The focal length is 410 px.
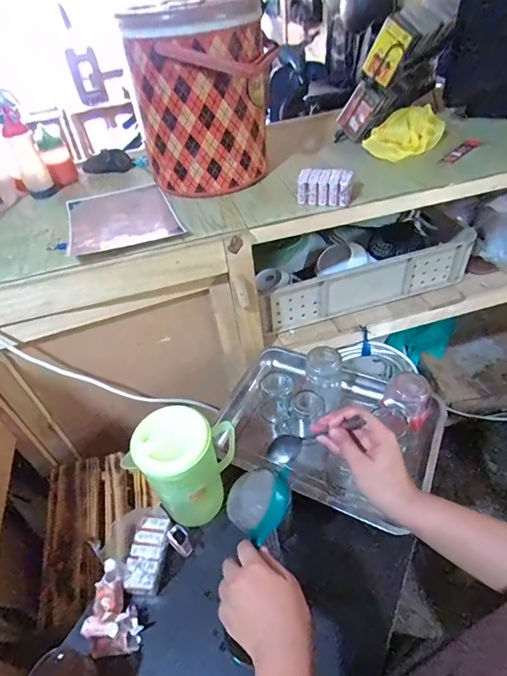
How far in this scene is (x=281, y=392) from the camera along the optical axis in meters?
0.76

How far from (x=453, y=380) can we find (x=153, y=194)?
3.768ft

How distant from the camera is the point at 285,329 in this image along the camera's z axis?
101.5cm

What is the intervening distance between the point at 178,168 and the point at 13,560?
88.3 cm

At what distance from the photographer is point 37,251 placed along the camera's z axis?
0.78 metres

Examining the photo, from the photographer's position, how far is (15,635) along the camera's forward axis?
73.1cm

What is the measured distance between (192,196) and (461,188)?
55.2 cm

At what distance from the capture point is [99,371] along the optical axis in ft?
2.93

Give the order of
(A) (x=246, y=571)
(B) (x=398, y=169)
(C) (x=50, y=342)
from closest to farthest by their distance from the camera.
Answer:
(A) (x=246, y=571)
(C) (x=50, y=342)
(B) (x=398, y=169)

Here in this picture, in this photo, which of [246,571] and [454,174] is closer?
[246,571]

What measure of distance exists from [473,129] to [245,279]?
2.284 ft

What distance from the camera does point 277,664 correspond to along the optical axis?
364 mm

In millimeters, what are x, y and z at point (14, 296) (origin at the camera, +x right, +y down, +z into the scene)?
(-430, -74, 730)

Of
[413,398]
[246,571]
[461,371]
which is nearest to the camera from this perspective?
[246,571]

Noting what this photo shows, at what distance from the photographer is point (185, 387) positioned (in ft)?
3.27

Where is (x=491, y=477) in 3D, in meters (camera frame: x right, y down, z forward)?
(0.827, 0.484, 1.407)

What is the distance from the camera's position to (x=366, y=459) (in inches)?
17.84

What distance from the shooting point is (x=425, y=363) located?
1.48 metres

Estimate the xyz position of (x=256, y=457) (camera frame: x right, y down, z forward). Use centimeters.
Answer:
(0.6, 22.4, 75.6)

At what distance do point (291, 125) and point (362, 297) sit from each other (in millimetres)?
613

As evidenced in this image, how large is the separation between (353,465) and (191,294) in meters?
0.53

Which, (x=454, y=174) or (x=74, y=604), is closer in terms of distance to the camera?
(x=74, y=604)

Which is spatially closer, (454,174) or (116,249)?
(116,249)
